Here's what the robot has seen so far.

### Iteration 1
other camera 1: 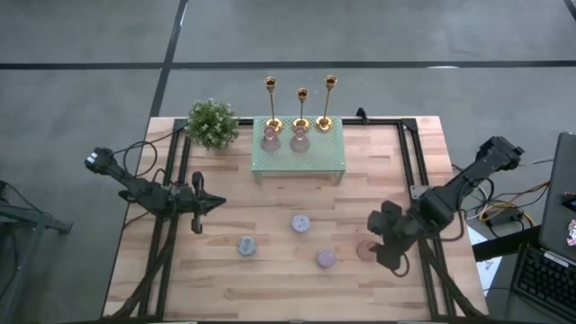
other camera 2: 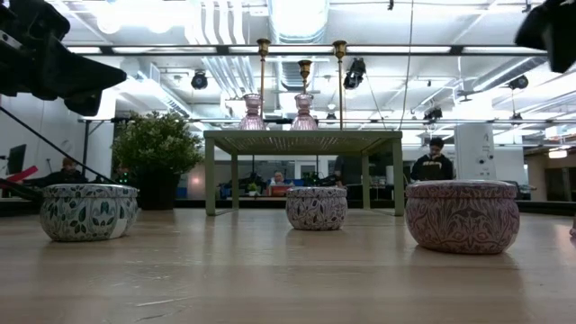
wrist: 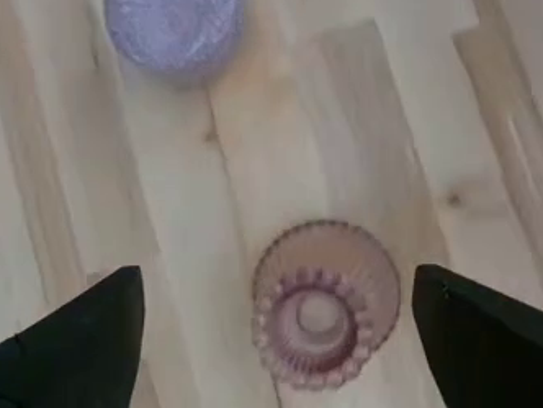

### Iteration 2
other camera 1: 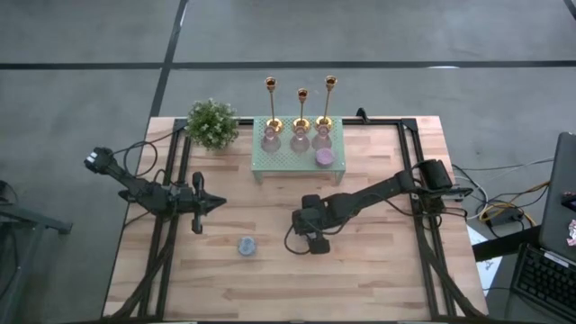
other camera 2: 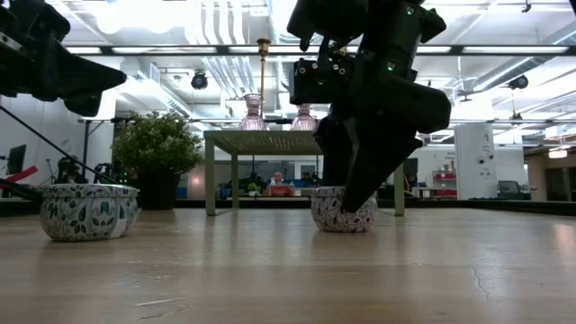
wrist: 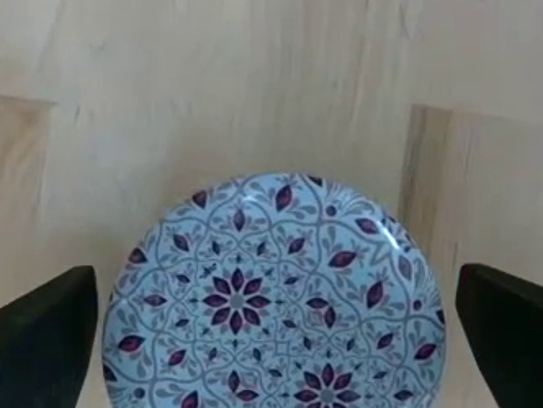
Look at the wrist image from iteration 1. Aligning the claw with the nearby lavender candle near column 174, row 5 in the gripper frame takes 4cm left and 5cm up.
